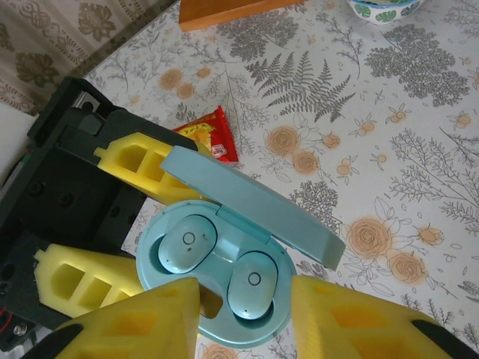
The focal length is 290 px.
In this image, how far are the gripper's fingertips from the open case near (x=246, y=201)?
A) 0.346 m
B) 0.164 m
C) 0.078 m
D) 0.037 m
D)
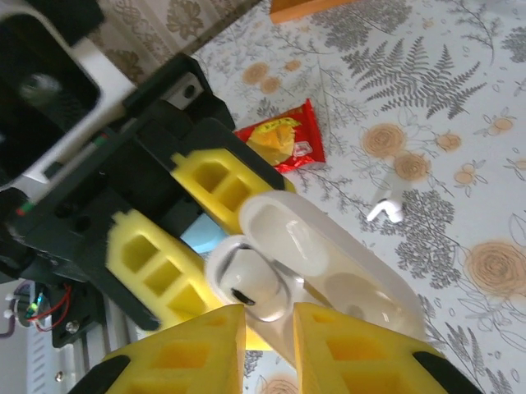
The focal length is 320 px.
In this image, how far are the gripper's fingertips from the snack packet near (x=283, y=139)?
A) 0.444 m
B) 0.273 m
B)
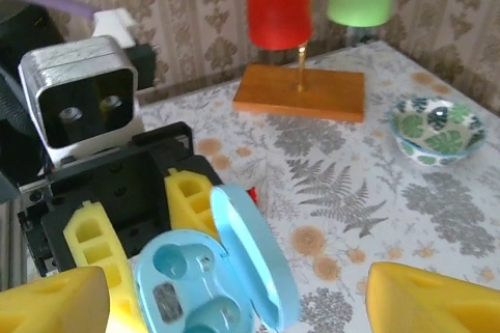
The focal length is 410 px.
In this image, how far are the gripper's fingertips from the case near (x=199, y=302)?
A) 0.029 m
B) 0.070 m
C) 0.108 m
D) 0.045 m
B)
